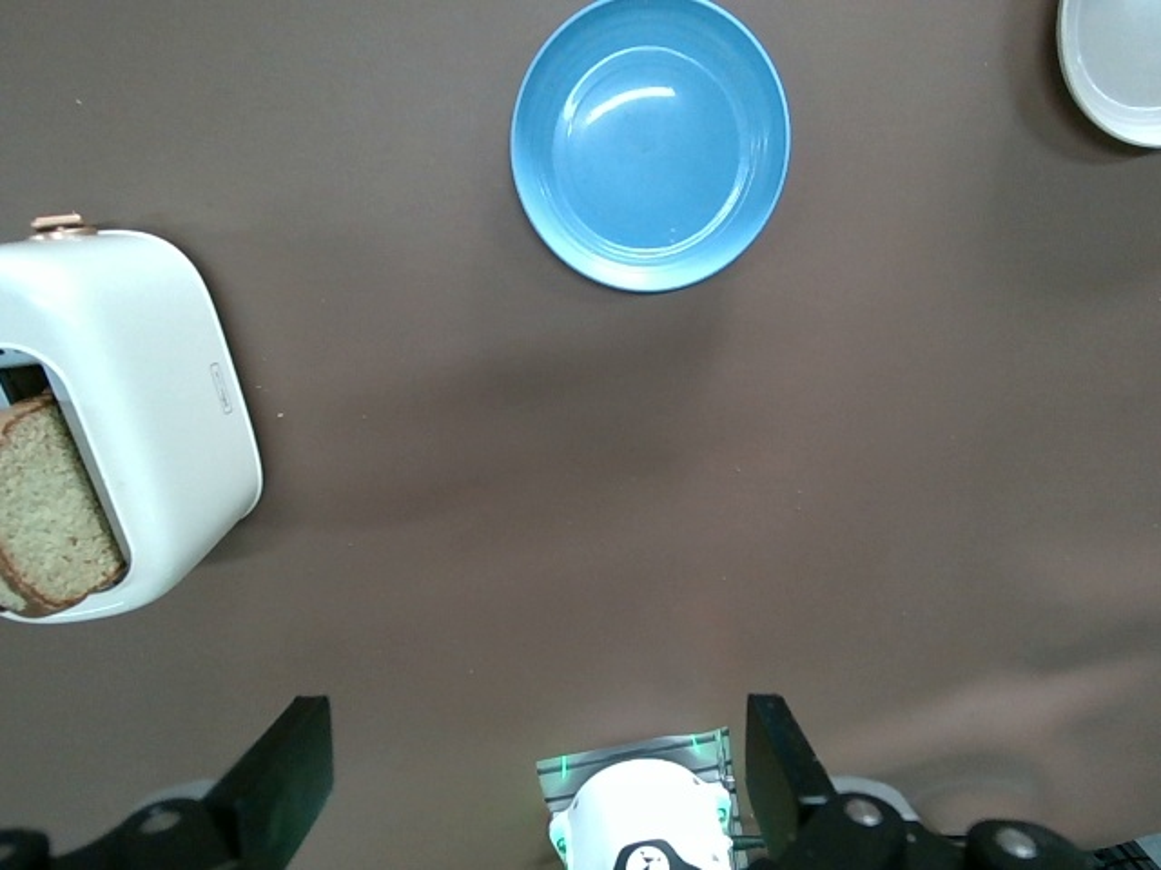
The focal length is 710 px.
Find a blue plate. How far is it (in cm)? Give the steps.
Position in the image: (650, 122)
Opposite edges: (512, 145), (788, 145)
Apparent size = 788 - 512 = 276 px
Actual size ~ 19.5 cm
Distance = focal length * actual size / apparent size = 710 * 19.5 / 276 = 50.2 cm
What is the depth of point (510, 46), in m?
0.49
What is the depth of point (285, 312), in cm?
53.4
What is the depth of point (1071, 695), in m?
0.72
